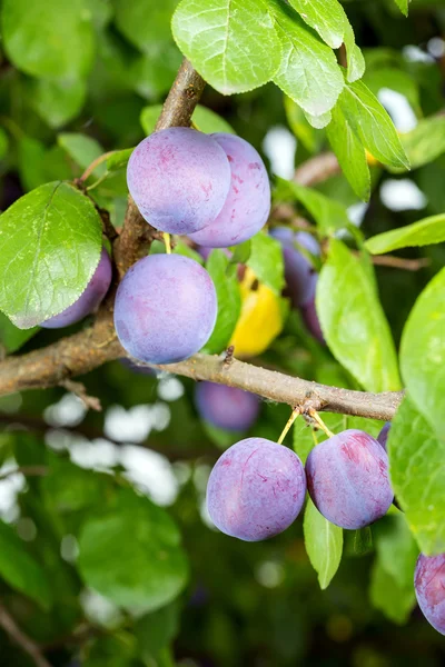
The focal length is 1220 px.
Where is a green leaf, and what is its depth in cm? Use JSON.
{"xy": [356, 321], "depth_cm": 51.8}
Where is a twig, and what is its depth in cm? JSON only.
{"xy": [82, 395], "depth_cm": 46.2}
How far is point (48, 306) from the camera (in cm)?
38.1
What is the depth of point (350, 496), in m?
0.357
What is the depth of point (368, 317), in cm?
52.4
